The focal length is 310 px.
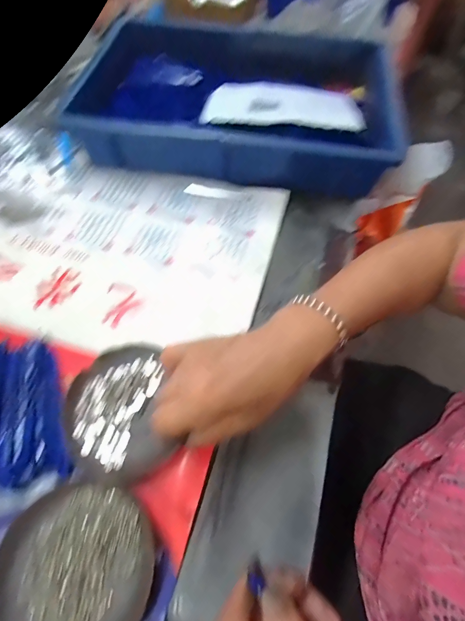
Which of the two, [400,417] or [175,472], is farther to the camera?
[400,417]

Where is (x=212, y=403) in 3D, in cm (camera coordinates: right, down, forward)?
(-1.3, 6.1, 20.4)

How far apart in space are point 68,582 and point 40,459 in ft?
0.30

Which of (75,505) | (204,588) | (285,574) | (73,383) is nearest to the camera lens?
(285,574)

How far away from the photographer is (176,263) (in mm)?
374

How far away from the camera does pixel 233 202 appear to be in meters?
0.41

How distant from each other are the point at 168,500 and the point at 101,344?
16.1cm

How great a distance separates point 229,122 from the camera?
402 millimetres

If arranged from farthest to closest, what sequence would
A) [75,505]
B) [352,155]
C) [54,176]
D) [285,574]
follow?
[54,176] > [352,155] > [75,505] > [285,574]

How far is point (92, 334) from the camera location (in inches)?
12.89

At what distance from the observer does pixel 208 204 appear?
1.374 ft

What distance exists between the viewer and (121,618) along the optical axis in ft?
0.72

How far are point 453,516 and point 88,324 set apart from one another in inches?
14.28

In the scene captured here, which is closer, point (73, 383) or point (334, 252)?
point (73, 383)

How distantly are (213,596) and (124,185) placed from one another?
17.73 inches

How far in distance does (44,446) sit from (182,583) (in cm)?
15.7

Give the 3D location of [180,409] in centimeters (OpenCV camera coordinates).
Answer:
(-3.4, 6.6, 20.6)

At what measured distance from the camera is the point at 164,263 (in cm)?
37.4

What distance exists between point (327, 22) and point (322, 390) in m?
0.57

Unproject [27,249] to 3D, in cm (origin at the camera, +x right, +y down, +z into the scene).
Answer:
(-25.4, -7.5, 38.2)

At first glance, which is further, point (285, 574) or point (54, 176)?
point (54, 176)

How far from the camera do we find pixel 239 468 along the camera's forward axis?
0.27m

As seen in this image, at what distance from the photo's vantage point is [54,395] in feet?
0.96
